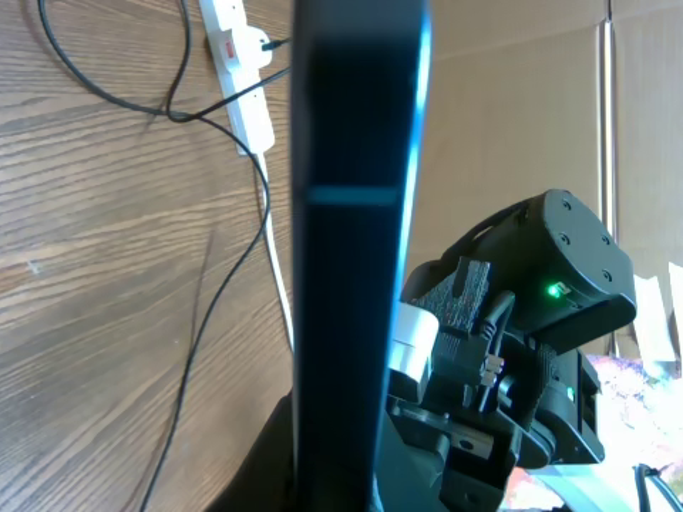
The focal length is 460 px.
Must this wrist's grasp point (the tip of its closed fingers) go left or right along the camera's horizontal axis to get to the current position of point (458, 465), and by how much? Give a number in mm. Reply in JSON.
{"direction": "right", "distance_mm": 59}

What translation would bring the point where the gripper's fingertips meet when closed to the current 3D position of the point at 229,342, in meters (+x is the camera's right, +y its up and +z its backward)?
(-0.136, -0.075, -0.483)

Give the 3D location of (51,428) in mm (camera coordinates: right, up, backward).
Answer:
(-244, -145, -373)

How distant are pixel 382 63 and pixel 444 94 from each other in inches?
36.94

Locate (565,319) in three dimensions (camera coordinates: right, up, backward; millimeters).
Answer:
(108, -30, -228)

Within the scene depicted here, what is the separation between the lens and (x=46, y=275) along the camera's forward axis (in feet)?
1.225

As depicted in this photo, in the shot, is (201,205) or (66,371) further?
(201,205)

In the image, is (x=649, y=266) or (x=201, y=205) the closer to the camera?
(x=201, y=205)

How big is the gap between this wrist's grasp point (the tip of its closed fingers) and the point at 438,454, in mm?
123

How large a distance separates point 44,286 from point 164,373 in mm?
161

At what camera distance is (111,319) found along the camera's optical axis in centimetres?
42.9

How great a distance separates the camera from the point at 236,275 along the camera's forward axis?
596mm

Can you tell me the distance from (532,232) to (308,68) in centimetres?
19.6

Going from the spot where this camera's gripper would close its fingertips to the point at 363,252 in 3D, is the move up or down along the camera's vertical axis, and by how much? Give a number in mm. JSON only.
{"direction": "up", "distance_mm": 34}

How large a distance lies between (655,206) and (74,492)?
3.076ft

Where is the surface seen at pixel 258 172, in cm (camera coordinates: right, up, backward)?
(-11.7, 11.7, -64.4)

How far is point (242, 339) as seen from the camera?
601 mm

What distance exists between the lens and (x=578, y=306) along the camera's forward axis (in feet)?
0.714

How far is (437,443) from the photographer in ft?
0.652

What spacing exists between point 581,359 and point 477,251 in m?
0.121

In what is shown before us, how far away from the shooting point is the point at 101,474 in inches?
16.27

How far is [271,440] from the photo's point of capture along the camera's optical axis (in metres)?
0.071

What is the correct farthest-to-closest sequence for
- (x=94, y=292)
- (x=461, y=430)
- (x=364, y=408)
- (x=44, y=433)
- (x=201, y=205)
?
(x=201, y=205) > (x=94, y=292) > (x=44, y=433) > (x=461, y=430) > (x=364, y=408)

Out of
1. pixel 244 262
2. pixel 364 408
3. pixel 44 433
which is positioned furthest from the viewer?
pixel 244 262

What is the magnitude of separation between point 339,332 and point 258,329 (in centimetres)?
60.1

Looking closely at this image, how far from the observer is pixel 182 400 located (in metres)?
0.506

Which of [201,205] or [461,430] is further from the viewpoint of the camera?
[201,205]
